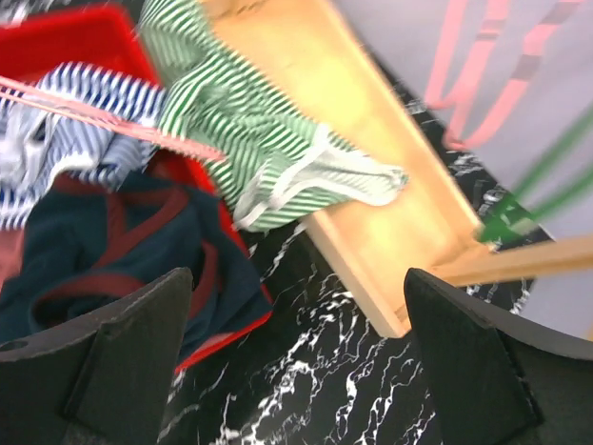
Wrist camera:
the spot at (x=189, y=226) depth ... 37 cm
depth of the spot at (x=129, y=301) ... 10 cm
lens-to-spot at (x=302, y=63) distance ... 62 cm
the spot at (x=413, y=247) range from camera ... 60 cm
